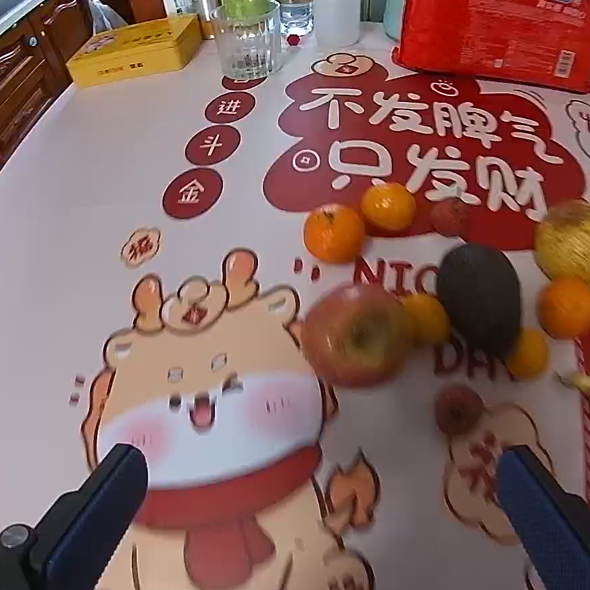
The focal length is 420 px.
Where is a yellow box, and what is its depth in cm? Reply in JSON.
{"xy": [134, 53], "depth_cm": 42.3}
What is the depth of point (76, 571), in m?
0.067
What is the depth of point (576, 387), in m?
0.258
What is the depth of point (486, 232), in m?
0.320
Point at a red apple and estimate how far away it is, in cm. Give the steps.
Location: (357, 336)
Edges: (313, 368), (403, 305)
Size in the image = √((403 − 313)² + (368 − 305)²) = 110 px
True size ≈ 6.3 cm
Distance from the camera = focal length × true size ÷ size in the image = 420 × 6.3 ÷ 110 = 24.1 cm
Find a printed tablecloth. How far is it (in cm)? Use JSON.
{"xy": [48, 292], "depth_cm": 30.8}
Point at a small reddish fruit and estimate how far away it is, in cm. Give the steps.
Location: (457, 409)
Edges: (437, 426), (477, 393)
Size in the image = √((477 − 437)² + (426 − 393)²) = 52 px
True size ≈ 3.1 cm
Distance from the camera = focal length × true size ÷ size in the image = 420 × 3.1 ÷ 52 = 25.0 cm
